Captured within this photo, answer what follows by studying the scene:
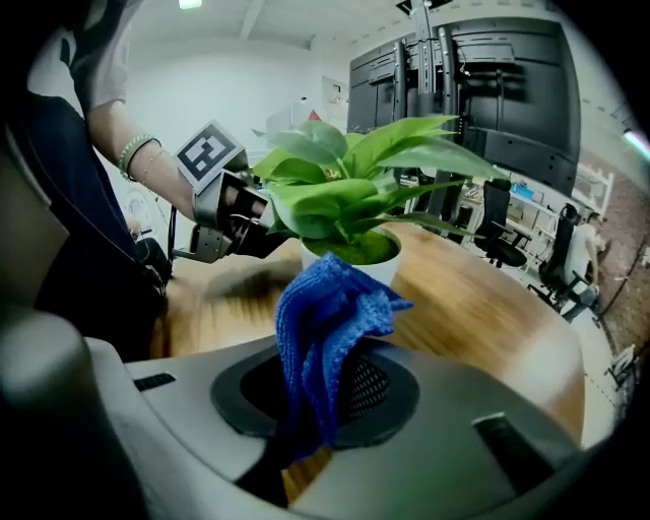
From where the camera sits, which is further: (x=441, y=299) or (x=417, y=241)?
(x=417, y=241)

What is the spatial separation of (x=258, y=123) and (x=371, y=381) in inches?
88.67

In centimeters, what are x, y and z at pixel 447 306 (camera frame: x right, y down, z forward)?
(17.1, 6.4, 17.1)

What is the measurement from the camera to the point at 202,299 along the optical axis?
182 millimetres

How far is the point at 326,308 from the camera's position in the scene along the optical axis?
7.9cm

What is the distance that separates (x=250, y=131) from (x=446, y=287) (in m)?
2.202

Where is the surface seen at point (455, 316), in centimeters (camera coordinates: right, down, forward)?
(17.3, 7.4, 15.6)

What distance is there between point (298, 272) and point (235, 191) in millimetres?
144

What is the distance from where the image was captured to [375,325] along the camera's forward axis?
72 mm

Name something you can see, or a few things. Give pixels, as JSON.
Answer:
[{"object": "flower pot", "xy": [384, 265]}, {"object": "blue cloth", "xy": [327, 316]}]

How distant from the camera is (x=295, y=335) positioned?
73mm

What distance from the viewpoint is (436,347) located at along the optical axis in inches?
4.99

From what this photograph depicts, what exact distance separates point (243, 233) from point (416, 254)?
314mm

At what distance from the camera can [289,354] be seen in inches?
2.80

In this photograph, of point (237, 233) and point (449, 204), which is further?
point (449, 204)

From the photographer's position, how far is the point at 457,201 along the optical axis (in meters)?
1.146

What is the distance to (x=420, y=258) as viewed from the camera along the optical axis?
10.63 inches

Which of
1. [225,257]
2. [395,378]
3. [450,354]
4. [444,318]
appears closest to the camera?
[395,378]
